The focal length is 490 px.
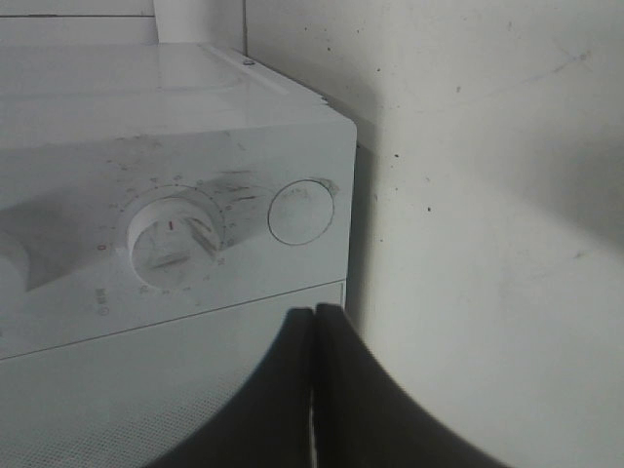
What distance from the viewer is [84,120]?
0.702 ft

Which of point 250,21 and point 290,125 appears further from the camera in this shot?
point 250,21

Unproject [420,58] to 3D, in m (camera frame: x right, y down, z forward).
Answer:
(0.047, -0.067, 0.208)

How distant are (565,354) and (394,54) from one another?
14.4cm

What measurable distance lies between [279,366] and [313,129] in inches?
6.12

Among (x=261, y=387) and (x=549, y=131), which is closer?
(x=261, y=387)

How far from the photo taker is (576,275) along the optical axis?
0.484 ft

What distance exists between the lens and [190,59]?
0.375 metres

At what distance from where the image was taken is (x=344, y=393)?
78 millimetres

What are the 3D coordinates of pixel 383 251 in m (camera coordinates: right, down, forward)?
(0.039, 0.020, 0.260)

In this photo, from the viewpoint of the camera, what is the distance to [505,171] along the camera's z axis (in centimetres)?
17.0

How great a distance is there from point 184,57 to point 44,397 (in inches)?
10.32

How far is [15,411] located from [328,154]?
186 millimetres

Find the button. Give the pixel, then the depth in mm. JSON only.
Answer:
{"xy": [300, 212], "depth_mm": 241}

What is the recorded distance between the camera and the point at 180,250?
20.6cm

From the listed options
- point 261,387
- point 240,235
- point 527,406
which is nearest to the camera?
point 261,387

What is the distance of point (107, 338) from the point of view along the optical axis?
0.746ft

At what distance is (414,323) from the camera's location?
0.783 ft
